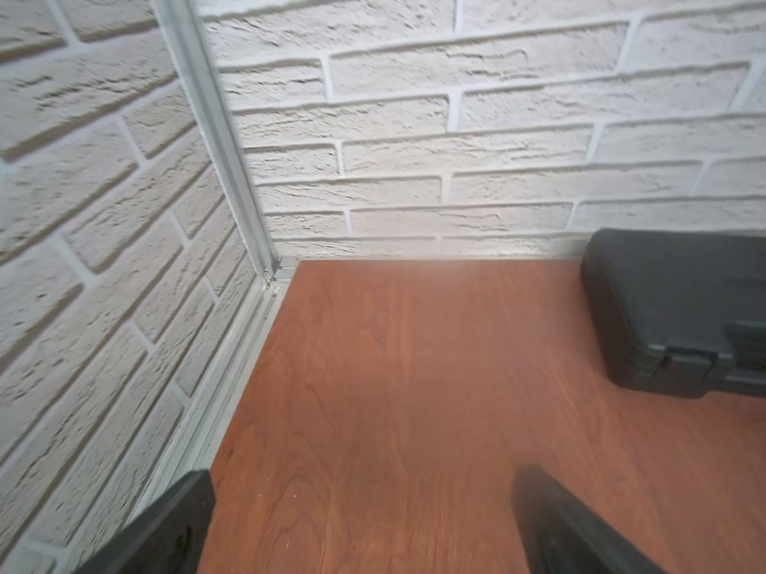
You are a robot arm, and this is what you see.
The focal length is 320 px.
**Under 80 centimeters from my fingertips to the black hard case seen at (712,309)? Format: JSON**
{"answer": true}

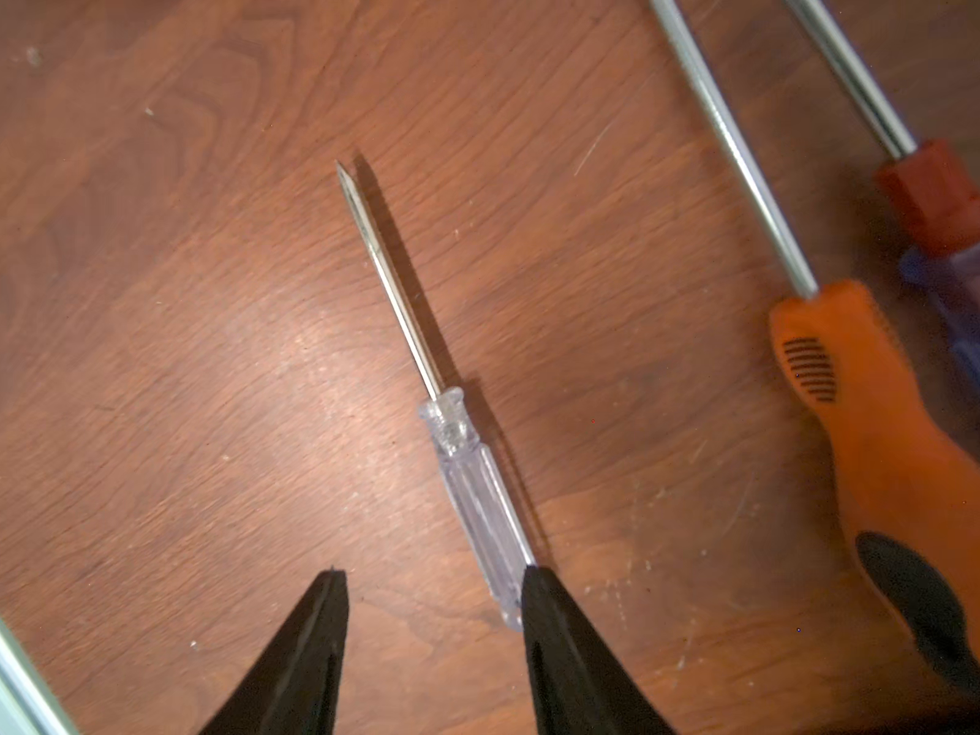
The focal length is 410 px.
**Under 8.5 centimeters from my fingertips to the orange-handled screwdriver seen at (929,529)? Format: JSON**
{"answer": false}

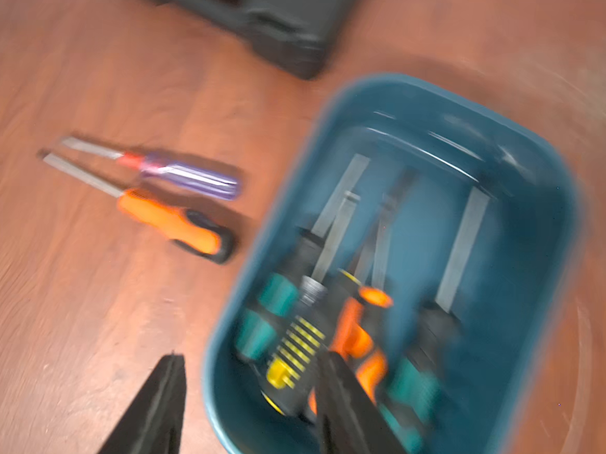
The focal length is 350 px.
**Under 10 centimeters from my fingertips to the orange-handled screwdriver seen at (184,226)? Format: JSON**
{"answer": false}

